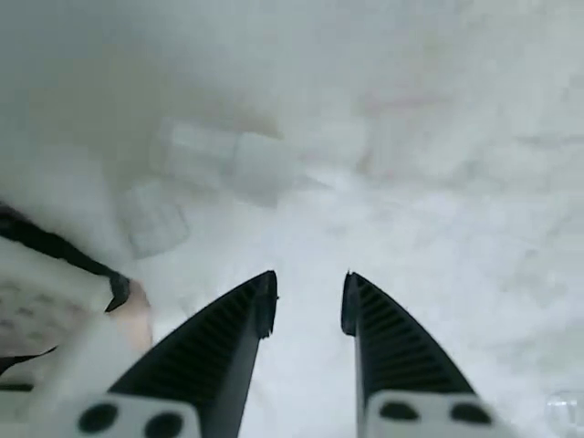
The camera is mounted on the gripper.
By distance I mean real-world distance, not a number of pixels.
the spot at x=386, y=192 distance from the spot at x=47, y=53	4.7 inches
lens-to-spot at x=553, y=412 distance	8.0 inches
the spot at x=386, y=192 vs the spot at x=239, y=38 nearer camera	The spot at x=239, y=38
